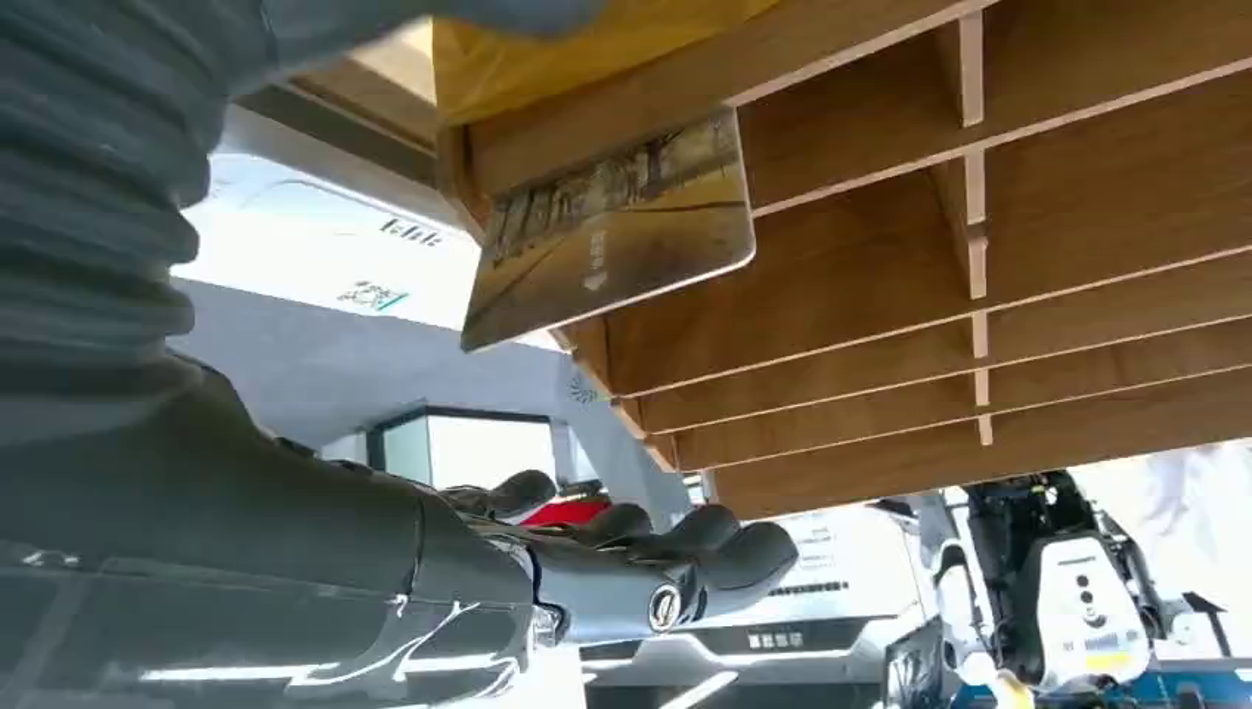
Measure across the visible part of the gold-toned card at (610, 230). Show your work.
Physical size: about 5.3 cm
Endpoints: (476, 277), (745, 184)
Size in the image = sqrt((745 - 476)^2 + (277 - 184)^2) = 285 px
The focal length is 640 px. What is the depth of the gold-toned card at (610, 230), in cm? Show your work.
Depth = focal length * physical size / size in the image = 640 * 5.3 / 285 = 11.9 cm
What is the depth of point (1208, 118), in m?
0.150
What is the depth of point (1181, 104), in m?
0.153
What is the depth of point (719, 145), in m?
0.113
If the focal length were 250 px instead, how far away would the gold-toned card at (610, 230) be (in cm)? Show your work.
Depth = focal length * physical size / size in the image = 250 * 5.3 / 285 = 4.6 cm
